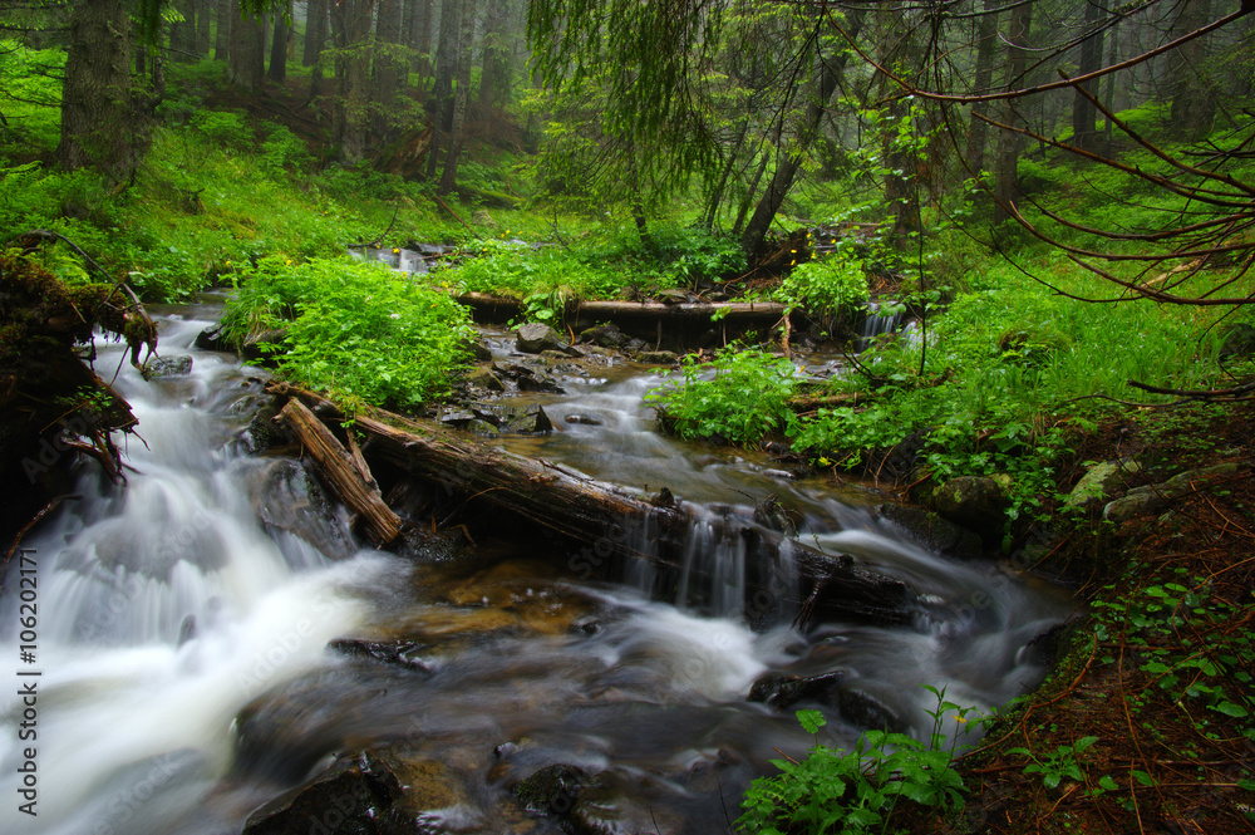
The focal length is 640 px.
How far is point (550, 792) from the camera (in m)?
3.094
